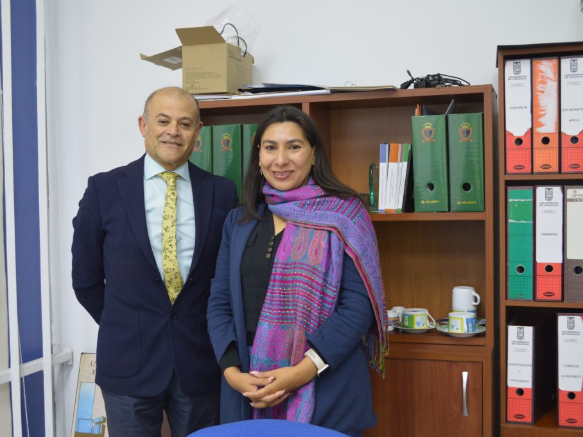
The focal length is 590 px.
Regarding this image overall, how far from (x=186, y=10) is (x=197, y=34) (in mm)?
570

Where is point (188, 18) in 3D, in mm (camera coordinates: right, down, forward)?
(-467, -907, 2681)

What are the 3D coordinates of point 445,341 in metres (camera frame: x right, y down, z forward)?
(0.53, 0.42, 2.06)

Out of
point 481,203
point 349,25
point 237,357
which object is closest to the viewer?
point 237,357

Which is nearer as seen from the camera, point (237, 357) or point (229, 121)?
point (237, 357)

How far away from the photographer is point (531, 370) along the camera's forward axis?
1958 mm

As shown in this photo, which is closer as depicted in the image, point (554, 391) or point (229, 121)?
point (554, 391)

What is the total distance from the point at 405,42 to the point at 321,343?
1396mm

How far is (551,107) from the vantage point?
1.93m

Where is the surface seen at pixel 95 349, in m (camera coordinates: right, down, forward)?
(-0.94, 0.63, 2.83)

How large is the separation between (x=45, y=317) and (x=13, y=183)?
0.60 m

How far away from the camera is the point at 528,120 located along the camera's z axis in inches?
76.6

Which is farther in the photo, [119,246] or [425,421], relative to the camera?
[425,421]

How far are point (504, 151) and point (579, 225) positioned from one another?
13.1 inches

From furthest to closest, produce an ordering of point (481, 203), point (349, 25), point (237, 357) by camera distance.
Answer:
point (349, 25) → point (481, 203) → point (237, 357)

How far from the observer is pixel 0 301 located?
2.39 metres

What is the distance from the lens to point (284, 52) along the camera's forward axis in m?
2.54

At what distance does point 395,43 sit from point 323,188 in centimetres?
98

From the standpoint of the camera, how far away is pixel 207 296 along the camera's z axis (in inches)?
70.3

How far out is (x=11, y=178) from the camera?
2.37 m

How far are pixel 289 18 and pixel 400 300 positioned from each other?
1.27 m

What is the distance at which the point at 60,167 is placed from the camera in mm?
2858

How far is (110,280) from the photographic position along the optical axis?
1.74m
